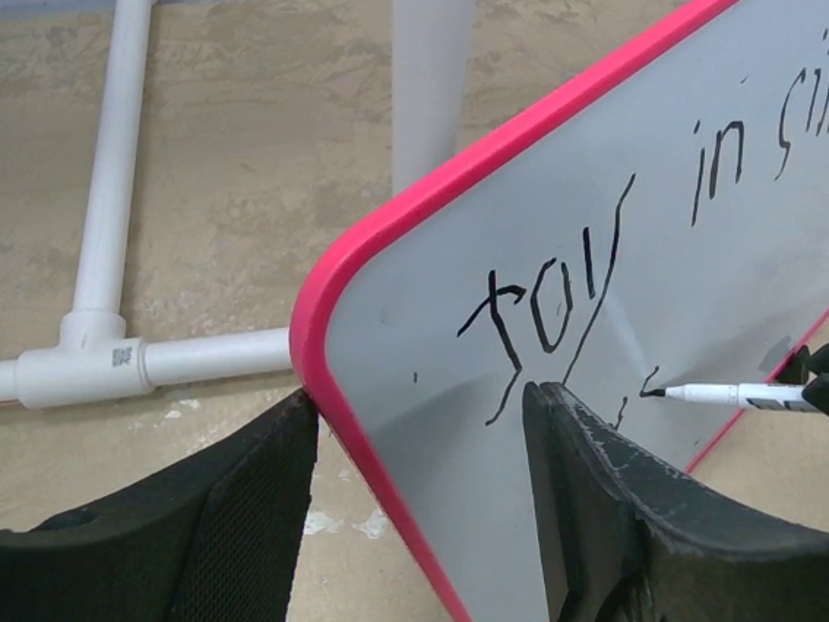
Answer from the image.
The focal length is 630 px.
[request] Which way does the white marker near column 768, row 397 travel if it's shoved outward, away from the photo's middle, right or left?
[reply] Right.
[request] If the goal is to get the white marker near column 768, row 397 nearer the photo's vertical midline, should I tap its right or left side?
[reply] Right.
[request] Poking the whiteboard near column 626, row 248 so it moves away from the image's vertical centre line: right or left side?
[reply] Left.
